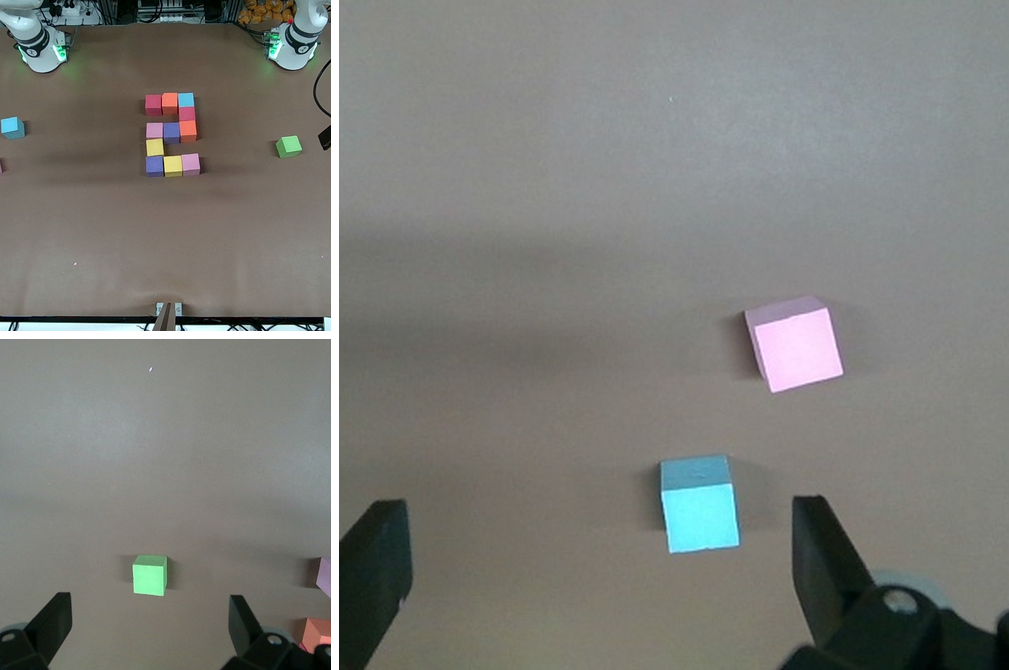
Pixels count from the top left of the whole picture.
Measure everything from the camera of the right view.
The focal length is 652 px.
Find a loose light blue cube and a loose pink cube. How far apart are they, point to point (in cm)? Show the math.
Loose light blue cube: pixel (699, 503), depth ≈ 56.0 cm
Loose pink cube: pixel (791, 345), depth ≈ 53.4 cm
Offset across the image ≈ 15.8 cm
Depth offset = 56.0 - 53.4 = 2.6 cm
Distance = √(offset across the image² + depth offset²) = √(15.8² + 2.6²) = 16.0 cm
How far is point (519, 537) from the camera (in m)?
0.623
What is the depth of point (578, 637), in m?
0.638
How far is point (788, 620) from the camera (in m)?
0.634
